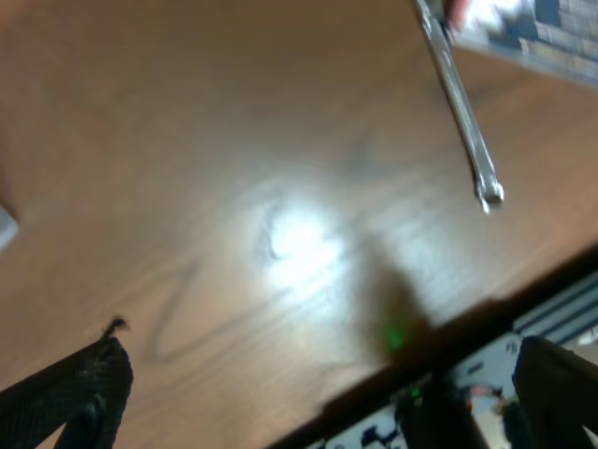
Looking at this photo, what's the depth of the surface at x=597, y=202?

12.1 inches

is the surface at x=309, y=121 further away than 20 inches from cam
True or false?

False

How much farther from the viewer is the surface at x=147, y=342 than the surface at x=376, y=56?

3.4 inches

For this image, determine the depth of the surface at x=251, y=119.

10.6 inches

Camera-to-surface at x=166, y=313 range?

13.0 inches

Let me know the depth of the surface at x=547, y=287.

13.4 inches

